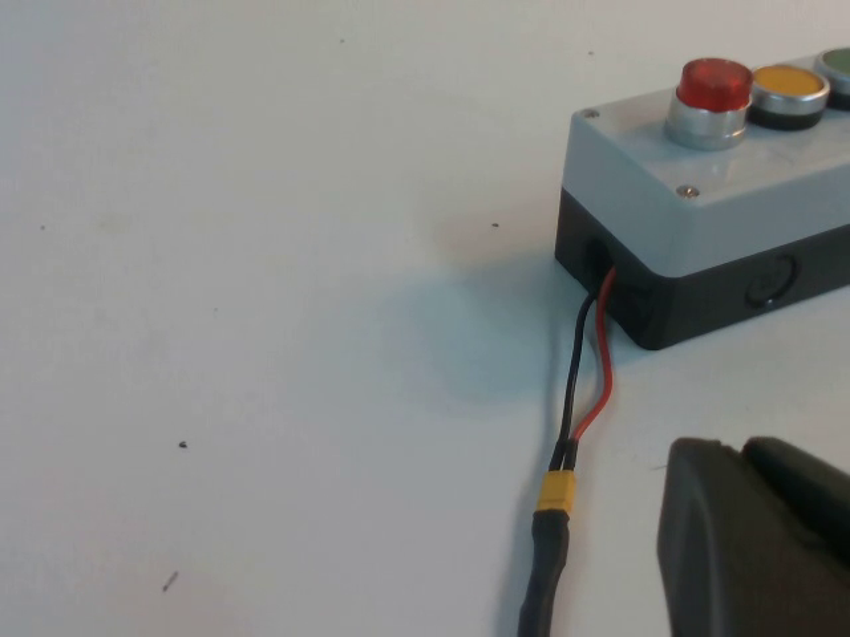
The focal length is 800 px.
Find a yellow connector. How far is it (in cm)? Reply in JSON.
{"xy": [559, 483], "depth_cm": 25.3}
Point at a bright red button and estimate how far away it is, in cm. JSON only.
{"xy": [715, 85], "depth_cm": 27.3}
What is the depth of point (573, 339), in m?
0.31
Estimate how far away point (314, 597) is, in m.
0.24
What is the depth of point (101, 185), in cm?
40.5
